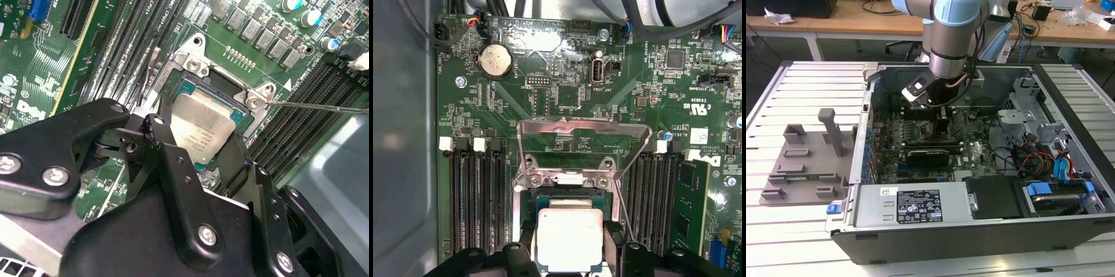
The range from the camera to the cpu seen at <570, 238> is 14.4 centimetres.
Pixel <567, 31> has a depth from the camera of 15.5 centimetres.
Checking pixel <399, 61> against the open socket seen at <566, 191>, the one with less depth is pixel <399, 61>.
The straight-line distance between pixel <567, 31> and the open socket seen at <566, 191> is 11.0 centimetres.
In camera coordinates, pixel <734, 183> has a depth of 16.9 centimetres.
